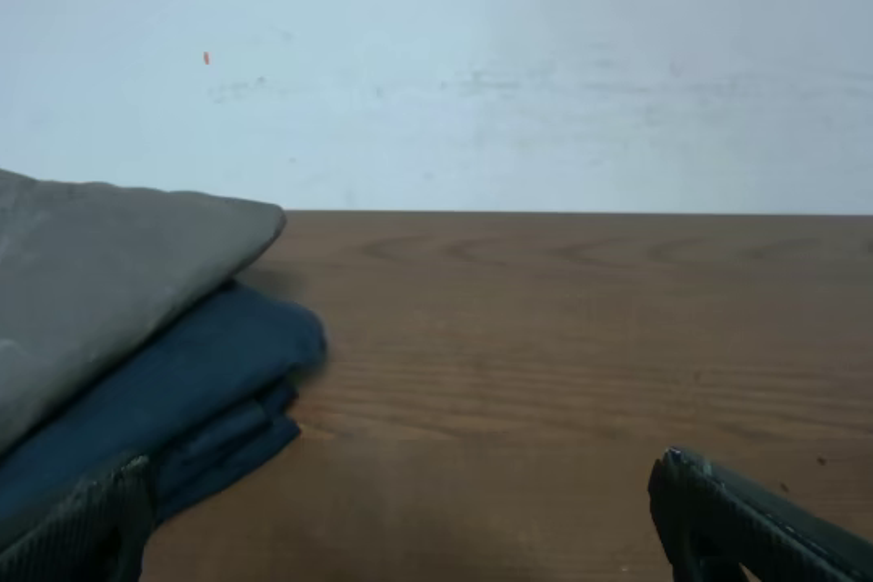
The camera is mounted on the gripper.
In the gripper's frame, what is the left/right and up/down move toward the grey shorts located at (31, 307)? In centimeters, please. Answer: 17.5 cm to the left; 4.2 cm down
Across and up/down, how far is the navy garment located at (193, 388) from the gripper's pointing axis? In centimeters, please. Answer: 11.1 cm to the left; 9.4 cm down
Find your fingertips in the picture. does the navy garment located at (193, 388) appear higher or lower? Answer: higher
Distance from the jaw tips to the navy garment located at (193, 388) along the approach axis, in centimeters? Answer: 15.3 cm
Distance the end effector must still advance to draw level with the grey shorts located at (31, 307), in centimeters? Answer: 14.4 cm
